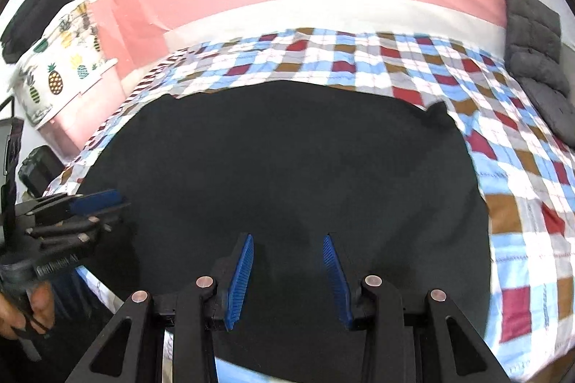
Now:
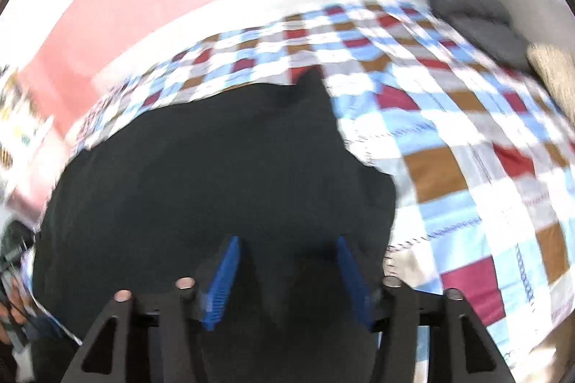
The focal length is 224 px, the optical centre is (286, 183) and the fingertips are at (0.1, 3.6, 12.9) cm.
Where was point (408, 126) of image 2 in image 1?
[489, 171]
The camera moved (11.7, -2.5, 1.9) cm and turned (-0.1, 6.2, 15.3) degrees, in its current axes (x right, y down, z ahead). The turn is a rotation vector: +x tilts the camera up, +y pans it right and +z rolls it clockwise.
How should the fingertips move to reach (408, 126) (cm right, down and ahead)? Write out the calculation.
In image 1: (489, 171)
Lens distortion: too large to triangulate
Estimated depth ≈ 26.1 cm
Right of the camera ≈ 16.3 cm
Down from the camera ≈ -7.6 cm
Offset = (right, down, depth) - fingertips = (16.3, -7.6, 26.1) - (0.1, 3.6, 12.9) = (16.2, -11.2, 13.2) cm
Between the fingers? no
